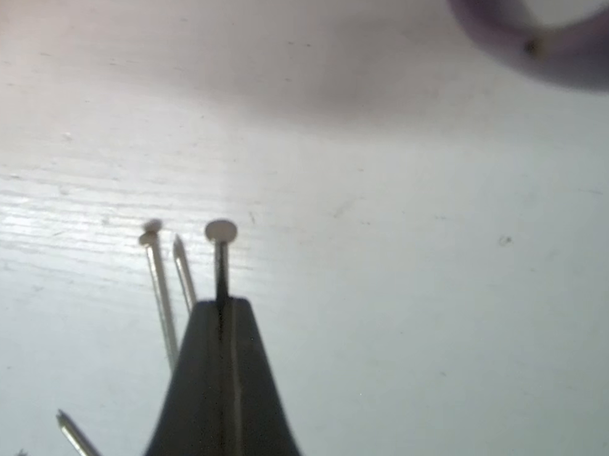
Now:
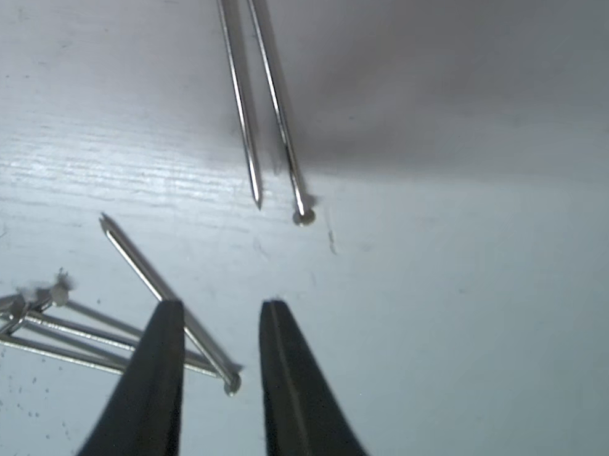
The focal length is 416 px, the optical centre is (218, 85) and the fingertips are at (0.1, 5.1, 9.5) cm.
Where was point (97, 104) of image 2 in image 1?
[61, 331]
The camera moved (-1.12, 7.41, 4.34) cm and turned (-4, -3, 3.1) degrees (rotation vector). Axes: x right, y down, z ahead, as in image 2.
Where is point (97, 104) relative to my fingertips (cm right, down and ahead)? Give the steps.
Same point in image 1: (61, 331)
Lens distortion: small, but non-square pixels can throw off triangulation
Estimated depth ~ 12.4 cm
Right of the camera = (x - centre x) * depth / focal length = (97 - 218) * 12.4 / 416 = -3.6 cm
Down from the camera = (y - centre y) * depth / focal length = (104 - 85) * 12.4 / 416 = 0.6 cm
From the fingertips = (right, down, depth) - fingertips = (-3.6, 0.6, 12.4) - (0.1, 5.1, 9.5) = (-3.7, -4.5, 2.9) cm
Is that point where the fingertips would close? no
